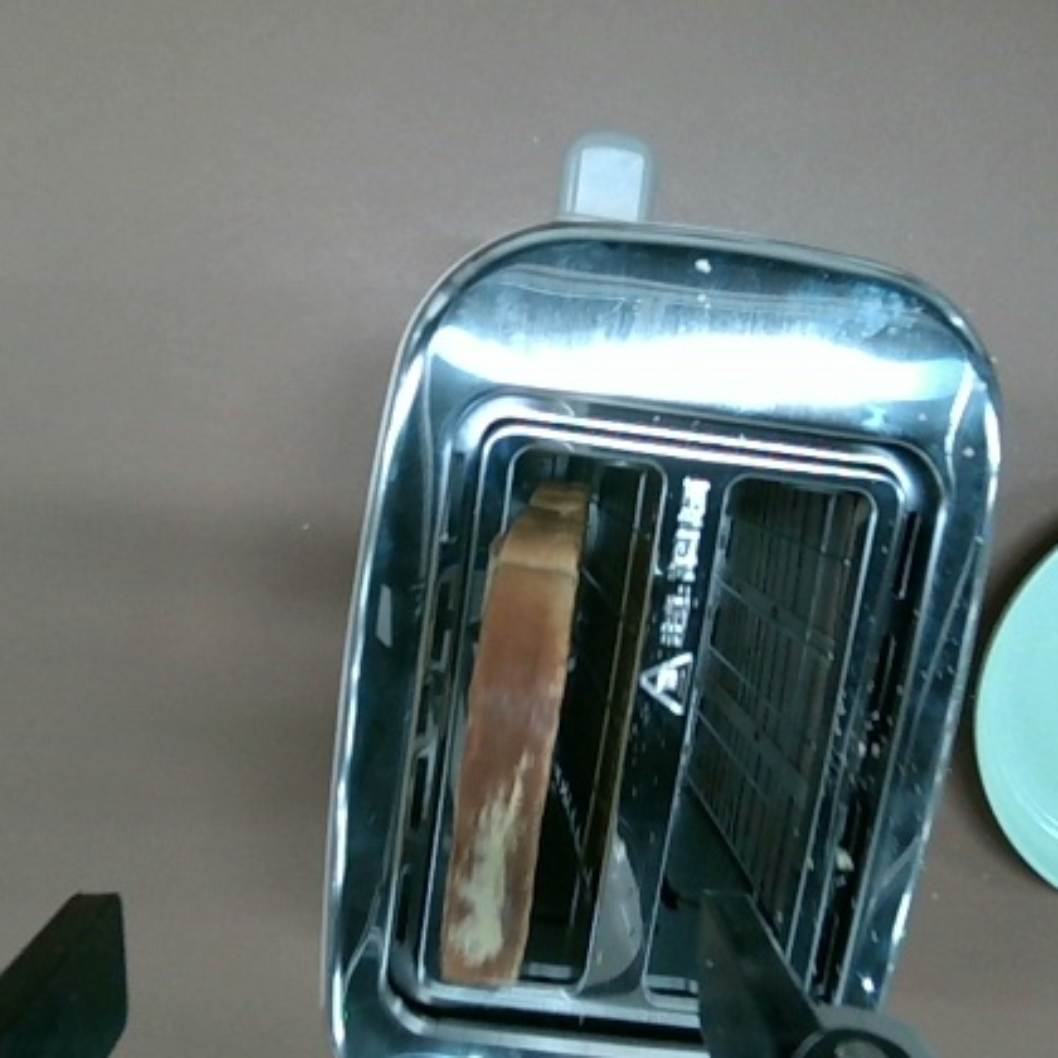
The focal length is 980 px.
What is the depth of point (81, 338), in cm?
40.4
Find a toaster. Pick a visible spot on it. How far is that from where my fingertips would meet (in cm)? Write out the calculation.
Where the fingertips would meet: pixel (415, 913), depth ≈ 16.4 cm
Toaster: pixel (671, 384), depth ≈ 22.9 cm
Ahead = object depth − fingertip depth = 22.9 − 16.4 = 6.5 cm
Right of the fingertips ≈ 5.6 cm
Down from the fingertips ≈ -10.0 cm
Distance = √(ahead² + right² + down²) = √(6.5² + 5.6² + (-10.0)²) = 13.2 cm
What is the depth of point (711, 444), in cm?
23.2
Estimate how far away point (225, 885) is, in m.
0.442
